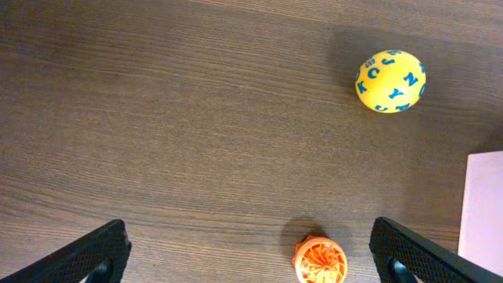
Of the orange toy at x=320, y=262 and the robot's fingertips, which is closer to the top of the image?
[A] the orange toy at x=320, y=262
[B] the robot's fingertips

[B] the robot's fingertips

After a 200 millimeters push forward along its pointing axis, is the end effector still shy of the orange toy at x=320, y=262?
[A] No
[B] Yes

[A] No

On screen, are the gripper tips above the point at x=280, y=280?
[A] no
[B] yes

[B] yes

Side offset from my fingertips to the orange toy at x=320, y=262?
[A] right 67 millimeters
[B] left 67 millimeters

[A] right 67 millimeters

